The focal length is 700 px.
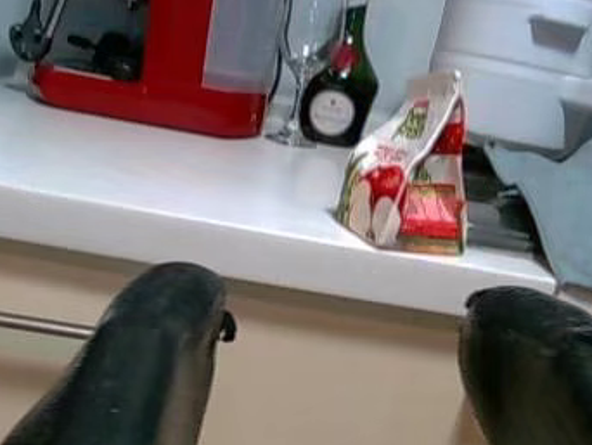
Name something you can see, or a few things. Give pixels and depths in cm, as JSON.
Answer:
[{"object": "carton", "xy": [407, 168], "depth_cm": 44.3}]

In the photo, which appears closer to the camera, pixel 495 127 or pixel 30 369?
pixel 30 369

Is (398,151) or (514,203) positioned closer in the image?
(398,151)

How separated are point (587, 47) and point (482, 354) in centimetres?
74.4

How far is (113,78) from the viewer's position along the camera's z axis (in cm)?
76.8

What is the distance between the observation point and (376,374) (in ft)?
1.59

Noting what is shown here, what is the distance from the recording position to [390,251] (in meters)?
0.45

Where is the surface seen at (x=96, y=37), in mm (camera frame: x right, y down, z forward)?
(-270, -249, 944)

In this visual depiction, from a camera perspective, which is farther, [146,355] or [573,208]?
[573,208]

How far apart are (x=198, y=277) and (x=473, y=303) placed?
38 mm

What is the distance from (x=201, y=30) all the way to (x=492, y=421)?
708 mm

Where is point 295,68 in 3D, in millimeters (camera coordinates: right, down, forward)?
(-1, -185, 847)

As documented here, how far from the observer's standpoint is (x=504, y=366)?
0.284 ft

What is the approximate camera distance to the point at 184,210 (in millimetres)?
447

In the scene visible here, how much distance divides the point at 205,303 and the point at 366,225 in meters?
0.38

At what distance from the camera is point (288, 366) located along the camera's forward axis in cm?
48.0

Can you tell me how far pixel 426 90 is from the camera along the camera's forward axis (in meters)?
0.47

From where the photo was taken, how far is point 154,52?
0.75 meters
